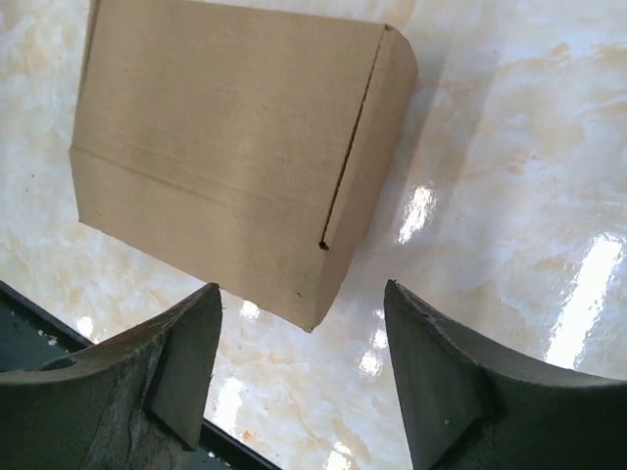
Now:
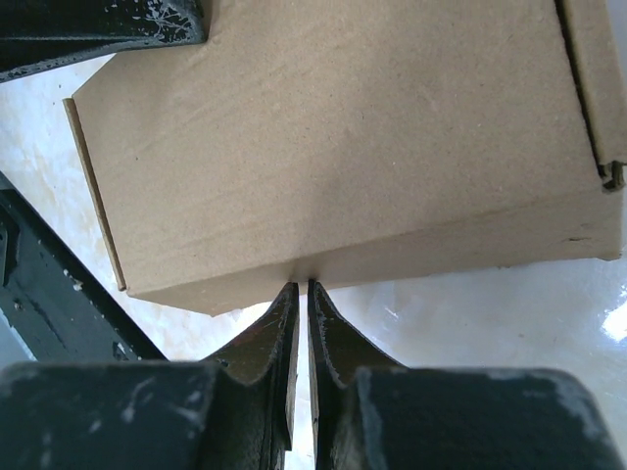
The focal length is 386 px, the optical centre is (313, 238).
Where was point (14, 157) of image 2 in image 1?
out of view
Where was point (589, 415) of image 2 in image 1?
on the gripper
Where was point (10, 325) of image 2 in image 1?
out of view
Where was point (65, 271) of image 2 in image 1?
[39, 332]
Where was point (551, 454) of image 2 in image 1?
on the gripper
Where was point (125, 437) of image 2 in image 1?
on the gripper
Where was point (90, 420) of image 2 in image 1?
on the gripper
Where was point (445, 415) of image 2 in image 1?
on the gripper
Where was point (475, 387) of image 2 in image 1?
on the gripper
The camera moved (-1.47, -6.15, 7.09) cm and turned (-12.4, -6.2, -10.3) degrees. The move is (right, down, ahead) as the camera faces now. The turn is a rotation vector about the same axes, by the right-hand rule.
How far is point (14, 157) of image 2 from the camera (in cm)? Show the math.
In image 1: out of view, so can't triangulate
Depth by eye ≈ 32.4 cm
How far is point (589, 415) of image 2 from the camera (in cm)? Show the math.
In image 1: it moves with the camera, so can't triangulate
Depth by eye ≈ 3.1 cm
